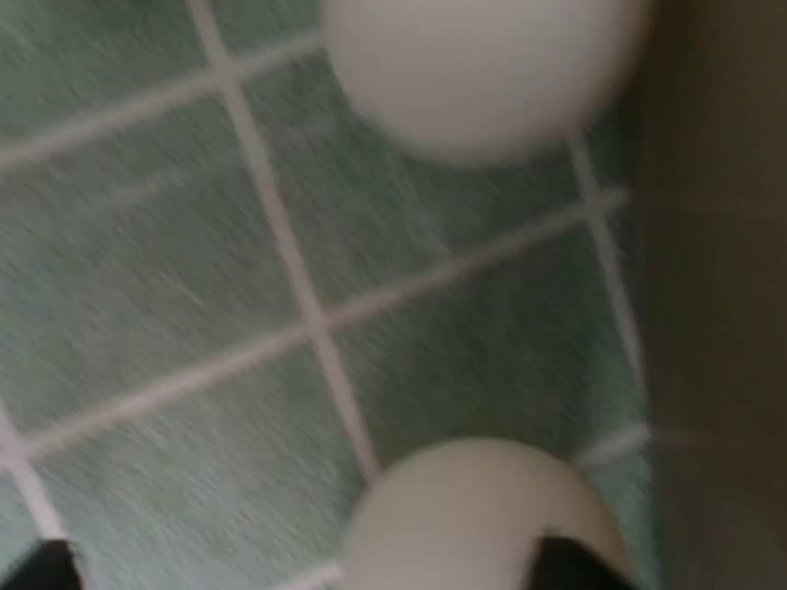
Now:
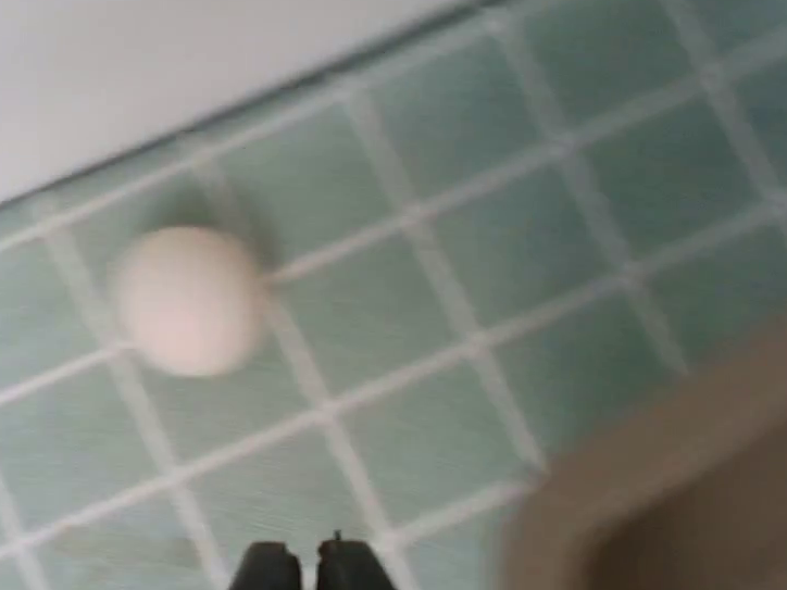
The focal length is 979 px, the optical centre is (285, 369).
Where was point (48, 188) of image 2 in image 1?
out of view
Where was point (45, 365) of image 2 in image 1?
out of view
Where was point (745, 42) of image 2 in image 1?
out of view
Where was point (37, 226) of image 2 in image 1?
out of view
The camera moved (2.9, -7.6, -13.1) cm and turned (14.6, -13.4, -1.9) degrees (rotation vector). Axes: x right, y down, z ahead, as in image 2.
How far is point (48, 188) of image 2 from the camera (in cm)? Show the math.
In image 1: out of view, so can't triangulate
Estimated depth ≈ 27.2 cm
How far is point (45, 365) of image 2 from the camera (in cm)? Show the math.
In image 1: out of view, so can't triangulate
Estimated depth ≈ 26.9 cm
